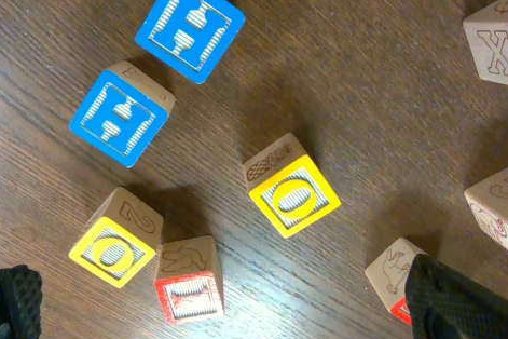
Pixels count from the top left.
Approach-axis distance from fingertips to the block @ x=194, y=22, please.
Approx. 6.3 centimetres.
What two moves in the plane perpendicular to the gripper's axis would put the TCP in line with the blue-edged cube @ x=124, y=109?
You'd move 3.4 centimetres left and 3.0 centimetres up.
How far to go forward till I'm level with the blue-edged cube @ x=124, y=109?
Around 6.0 centimetres to go.
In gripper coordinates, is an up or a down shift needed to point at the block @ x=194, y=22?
Go up.
